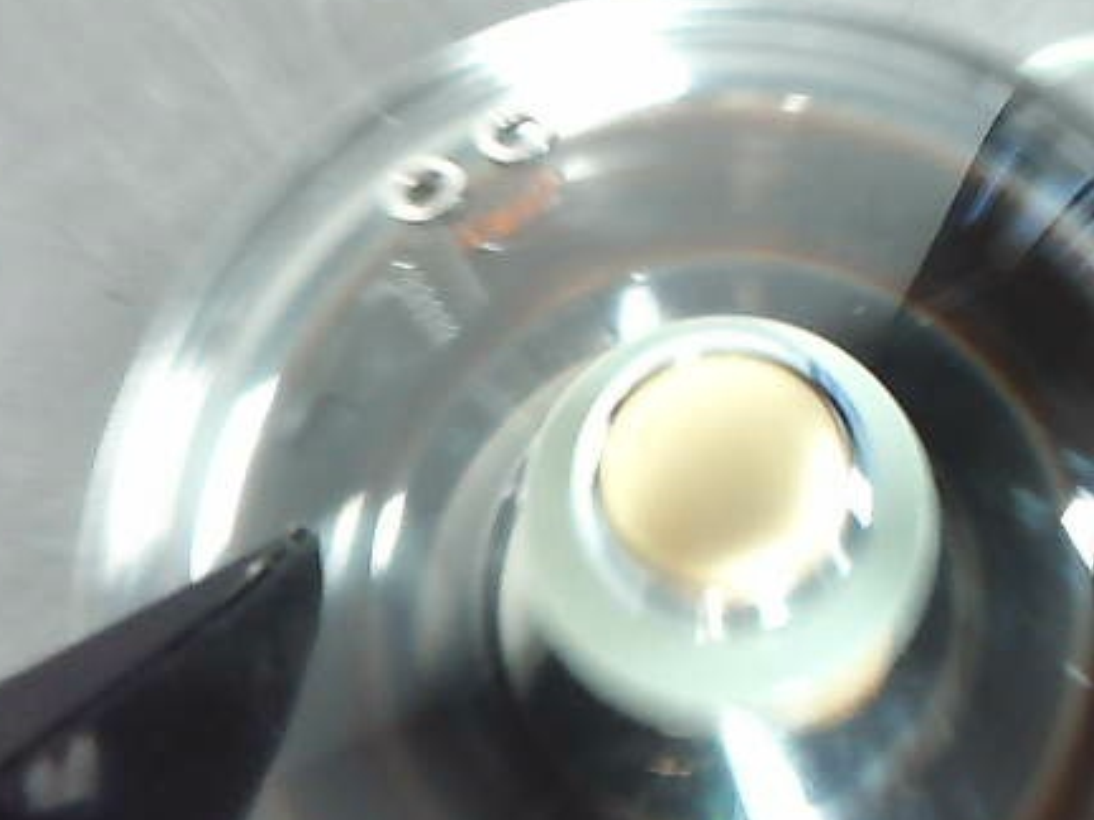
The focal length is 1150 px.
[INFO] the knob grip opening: 71 mm
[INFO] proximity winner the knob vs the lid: the knob
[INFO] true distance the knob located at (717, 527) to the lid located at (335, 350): 120 mm
